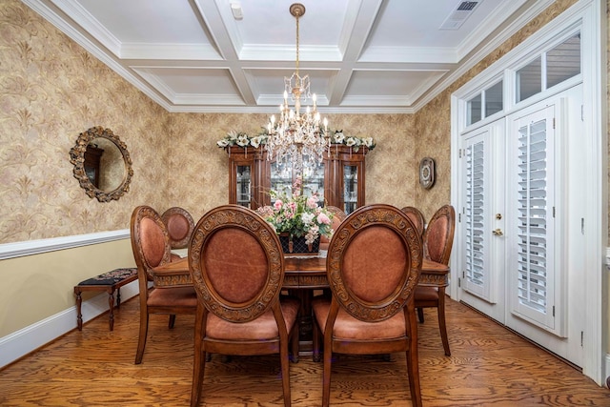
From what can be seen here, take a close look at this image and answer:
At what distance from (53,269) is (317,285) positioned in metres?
2.24

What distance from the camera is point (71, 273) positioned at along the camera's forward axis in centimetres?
248

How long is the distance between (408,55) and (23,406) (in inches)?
160

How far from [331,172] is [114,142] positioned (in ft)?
8.73

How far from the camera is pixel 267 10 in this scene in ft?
7.83

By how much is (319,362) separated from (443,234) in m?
1.29

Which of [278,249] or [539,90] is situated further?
[539,90]

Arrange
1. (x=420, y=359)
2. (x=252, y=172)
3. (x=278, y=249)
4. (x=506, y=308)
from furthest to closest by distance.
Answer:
(x=252, y=172) > (x=506, y=308) > (x=420, y=359) > (x=278, y=249)

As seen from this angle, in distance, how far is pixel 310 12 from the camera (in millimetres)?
2424

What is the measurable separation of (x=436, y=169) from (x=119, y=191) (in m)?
3.92

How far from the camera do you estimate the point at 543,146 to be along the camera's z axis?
7.00 ft

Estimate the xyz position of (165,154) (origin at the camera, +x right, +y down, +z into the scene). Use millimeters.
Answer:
(-2136, -744, 4285)

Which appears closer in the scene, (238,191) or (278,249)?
(278,249)

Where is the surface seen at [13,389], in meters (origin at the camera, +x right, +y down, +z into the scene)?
(-1.76, 1.12, 1.69)

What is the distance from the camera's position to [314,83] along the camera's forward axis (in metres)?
3.76

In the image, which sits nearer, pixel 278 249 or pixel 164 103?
pixel 278 249

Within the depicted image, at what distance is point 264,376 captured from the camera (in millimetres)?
1828

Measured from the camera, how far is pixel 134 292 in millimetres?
3457

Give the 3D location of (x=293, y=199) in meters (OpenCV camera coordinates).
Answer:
(-0.09, -0.03, 2.06)

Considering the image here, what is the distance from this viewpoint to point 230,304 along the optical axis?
4.58ft

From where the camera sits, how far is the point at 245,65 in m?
3.10

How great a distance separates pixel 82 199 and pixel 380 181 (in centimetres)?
379

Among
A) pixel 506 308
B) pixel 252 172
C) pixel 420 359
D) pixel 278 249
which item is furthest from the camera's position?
pixel 252 172
